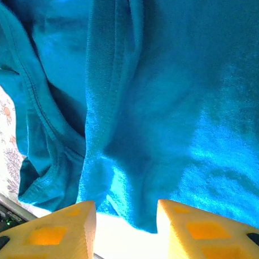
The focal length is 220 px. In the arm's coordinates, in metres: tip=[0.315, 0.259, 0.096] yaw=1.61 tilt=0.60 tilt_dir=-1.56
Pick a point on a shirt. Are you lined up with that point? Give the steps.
Shirt: pixel (167, 133)
Where the gripper would land, going straight down: (181, 149)
Error right in the picture ≈ -0.010 m
Error up in the picture ≈ 0.009 m
Picture right, in the arm's axes = (cos(yaw), sin(yaw)) = (cos(1.61), sin(1.61)) = (-0.039, 0.999)
Picture up, in the arm's axes = (-sin(yaw), cos(yaw)) = (-0.999, -0.039)
Move = error right · picture right + error up · picture up = -0.010 · (-0.039, 0.999) + 0.009 · (-0.999, -0.039) = (-0.009, -0.010) m
Target = tip + move = (0.315, 0.259) + (-0.009, -0.010) = (0.306, 0.249) m
Distance to move = √((-0.009)² + (-0.010)²) = 0.013 m
Lined up (within 0.02 m)? 0.013 < 0.02, so yes
